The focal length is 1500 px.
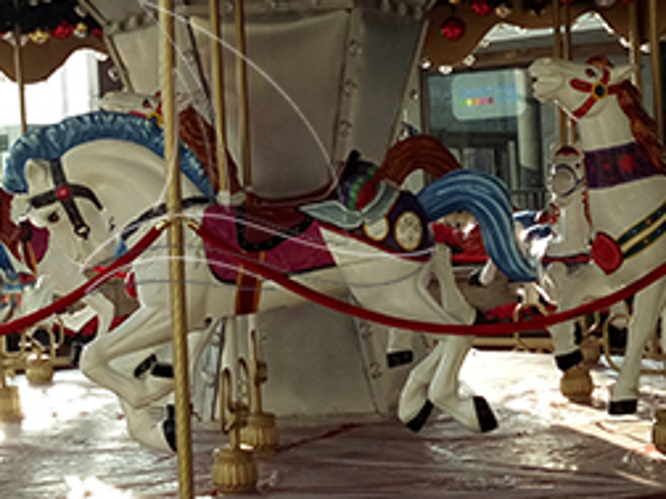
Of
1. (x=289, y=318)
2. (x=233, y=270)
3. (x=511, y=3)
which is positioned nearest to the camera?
(x=233, y=270)

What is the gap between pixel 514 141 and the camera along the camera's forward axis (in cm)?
2087

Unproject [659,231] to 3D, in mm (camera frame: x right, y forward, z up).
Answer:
(1401, 6527, 83)

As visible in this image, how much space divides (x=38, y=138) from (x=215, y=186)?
2.81 feet

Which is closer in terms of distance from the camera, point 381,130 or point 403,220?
point 403,220

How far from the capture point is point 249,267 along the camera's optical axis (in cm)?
583

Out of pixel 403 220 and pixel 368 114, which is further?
pixel 368 114

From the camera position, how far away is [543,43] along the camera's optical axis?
20326mm

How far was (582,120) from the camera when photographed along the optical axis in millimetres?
6529

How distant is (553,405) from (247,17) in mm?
2428

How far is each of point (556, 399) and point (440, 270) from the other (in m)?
1.59

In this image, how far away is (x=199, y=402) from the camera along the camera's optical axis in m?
7.33

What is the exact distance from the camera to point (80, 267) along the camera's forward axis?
6.72m

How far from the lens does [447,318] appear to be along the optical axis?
6.19 metres

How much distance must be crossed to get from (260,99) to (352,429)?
1622 millimetres

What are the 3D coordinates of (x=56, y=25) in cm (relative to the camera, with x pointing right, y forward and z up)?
(-180, 962, 146)

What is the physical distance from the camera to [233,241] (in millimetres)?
5812

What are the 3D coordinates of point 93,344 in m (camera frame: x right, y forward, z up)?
(-0.98, 6.11, -0.39)

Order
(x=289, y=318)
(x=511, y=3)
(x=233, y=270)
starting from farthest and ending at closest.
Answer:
(x=511, y=3) > (x=289, y=318) > (x=233, y=270)

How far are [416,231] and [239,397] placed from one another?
1.05m

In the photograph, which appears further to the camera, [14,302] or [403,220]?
[14,302]

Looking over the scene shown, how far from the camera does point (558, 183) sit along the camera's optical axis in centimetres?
777

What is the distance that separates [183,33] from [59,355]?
5.10 m
